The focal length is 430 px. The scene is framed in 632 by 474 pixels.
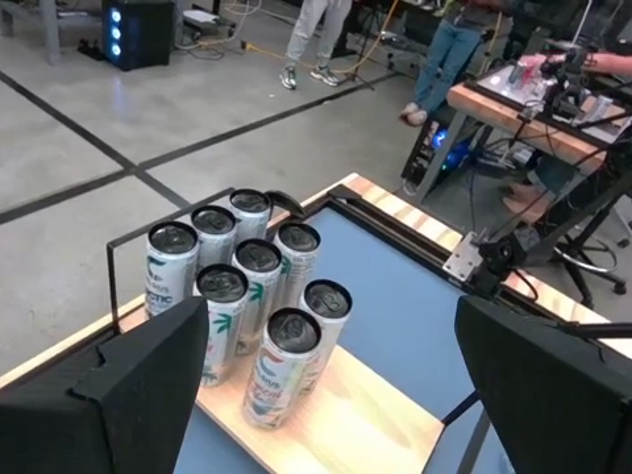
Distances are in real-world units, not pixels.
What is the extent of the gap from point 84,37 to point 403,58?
307.1 centimetres

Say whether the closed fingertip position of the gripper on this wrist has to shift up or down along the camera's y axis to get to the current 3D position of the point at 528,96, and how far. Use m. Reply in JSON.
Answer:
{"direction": "up", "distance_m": 0.581}

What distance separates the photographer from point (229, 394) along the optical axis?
1.685 feet

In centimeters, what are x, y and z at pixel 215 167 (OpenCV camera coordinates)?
(-56.5, -38.5, 235.8)

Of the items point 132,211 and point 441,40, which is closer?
point 132,211

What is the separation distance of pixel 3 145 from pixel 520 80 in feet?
8.208

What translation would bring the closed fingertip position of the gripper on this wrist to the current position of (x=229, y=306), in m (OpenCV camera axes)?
(-0.089, 0.048, 0.303)

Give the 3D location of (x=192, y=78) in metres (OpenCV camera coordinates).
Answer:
(-0.941, -1.207, 3.199)

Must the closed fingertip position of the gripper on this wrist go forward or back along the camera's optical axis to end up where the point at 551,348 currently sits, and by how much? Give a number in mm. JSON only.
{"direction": "back", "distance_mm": 32}

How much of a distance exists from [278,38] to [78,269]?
347.2 cm

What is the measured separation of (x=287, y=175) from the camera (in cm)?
246.2

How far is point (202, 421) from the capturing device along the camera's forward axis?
0.523m

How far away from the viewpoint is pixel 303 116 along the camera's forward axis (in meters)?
3.107

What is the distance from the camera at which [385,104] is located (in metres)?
3.611

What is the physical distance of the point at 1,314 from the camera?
1401 millimetres

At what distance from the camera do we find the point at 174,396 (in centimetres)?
8.2

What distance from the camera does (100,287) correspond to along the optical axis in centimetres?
157.9

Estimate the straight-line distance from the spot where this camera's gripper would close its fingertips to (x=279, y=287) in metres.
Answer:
0.410

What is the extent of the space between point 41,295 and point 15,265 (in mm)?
200

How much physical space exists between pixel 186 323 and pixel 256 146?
2634 mm

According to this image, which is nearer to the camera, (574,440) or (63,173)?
(574,440)

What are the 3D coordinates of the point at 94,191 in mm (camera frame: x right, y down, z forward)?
(-1066, -218, 1985)

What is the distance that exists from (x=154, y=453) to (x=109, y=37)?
3.477m

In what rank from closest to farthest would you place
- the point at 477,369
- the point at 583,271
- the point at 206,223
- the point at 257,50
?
the point at 477,369 → the point at 206,223 → the point at 583,271 → the point at 257,50

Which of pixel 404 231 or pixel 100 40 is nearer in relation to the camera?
pixel 404 231

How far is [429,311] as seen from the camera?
2.480 feet

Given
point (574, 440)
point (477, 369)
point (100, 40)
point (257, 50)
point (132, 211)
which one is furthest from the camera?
point (257, 50)
